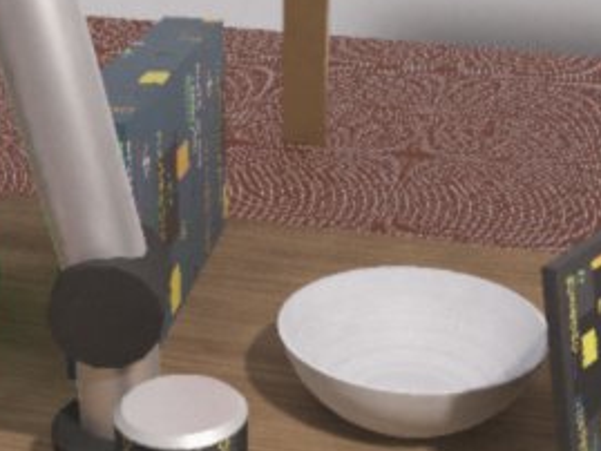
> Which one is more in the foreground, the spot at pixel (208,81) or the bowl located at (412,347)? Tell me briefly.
It looks like the bowl located at (412,347) is nearer.
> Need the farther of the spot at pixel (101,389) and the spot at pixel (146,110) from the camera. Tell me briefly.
The spot at pixel (146,110), it's more distant.
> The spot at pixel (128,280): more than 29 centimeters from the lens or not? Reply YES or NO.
YES.
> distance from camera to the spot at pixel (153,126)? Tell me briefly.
Depth: 80.3 centimeters.
